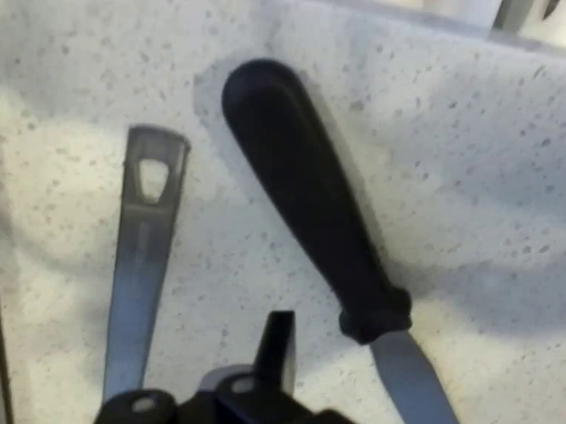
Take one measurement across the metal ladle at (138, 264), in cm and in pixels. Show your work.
Physical size ≈ 2.1 cm
Opposite edges: (114, 261), (166, 268)
Size in the image = √((166 - 114)² + (268 - 261)²) = 52 px
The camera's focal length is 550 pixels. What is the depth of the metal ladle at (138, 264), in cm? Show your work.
Distance from the camera = focal length × physical size / size in the image = 550 × 2.1 / 52 = 22.2 cm
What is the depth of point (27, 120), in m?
0.192
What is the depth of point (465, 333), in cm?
27.6
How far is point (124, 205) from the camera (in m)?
0.214
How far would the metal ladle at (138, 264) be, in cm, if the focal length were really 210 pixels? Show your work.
Distance from the camera = focal length × physical size / size in the image = 210 × 2.1 / 52 = 8.5 cm
